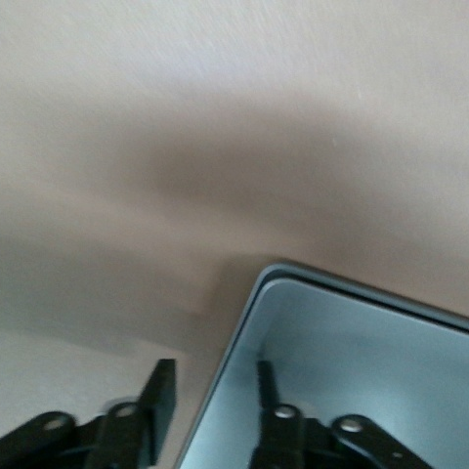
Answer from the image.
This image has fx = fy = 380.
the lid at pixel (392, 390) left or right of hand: Right
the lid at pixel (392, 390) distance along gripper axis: 1.5 cm
